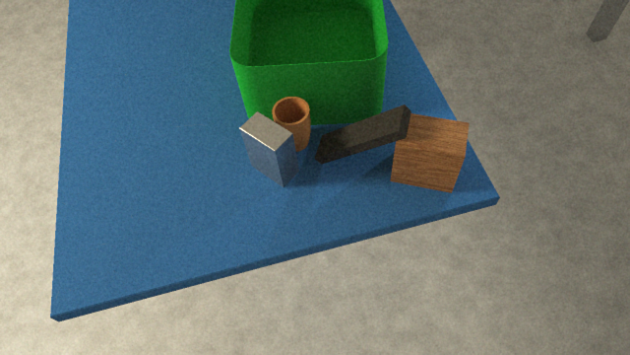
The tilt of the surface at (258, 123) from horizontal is 0°.
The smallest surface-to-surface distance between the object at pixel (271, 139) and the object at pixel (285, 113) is 1.6 cm.
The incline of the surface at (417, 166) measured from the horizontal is 90°.
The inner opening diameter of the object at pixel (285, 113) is 5.7 cm.
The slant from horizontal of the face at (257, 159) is 90°.
